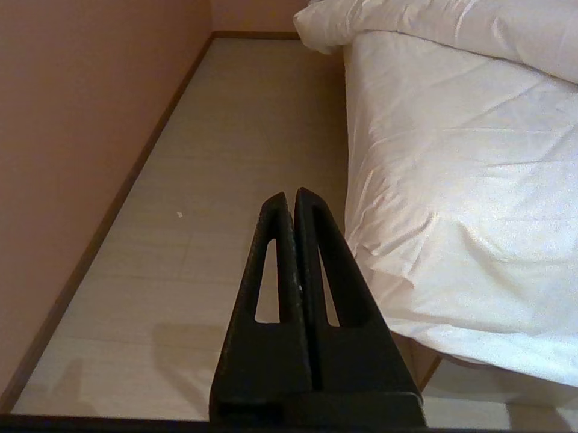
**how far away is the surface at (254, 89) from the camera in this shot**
Its depth is about 1887 mm.

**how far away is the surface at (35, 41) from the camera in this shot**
Its depth is about 804 mm.

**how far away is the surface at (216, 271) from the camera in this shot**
Its depth is about 1093 mm.

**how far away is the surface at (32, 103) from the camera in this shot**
Its depth is about 810 mm.

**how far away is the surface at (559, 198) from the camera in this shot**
Its depth is about 505 mm.

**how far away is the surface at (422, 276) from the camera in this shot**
Its depth is about 530 mm.

